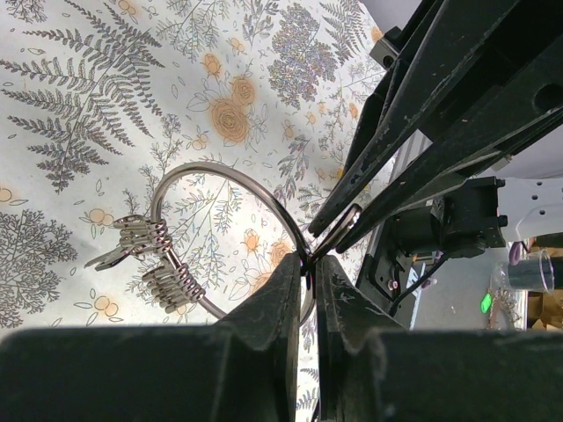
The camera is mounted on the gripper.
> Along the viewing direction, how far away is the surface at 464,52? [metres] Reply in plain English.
0.108 m.
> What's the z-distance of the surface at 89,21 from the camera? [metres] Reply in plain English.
The camera is 0.302 m from the surface at 89,21.
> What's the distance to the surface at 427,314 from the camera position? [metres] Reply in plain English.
The depth is 0.544 m.
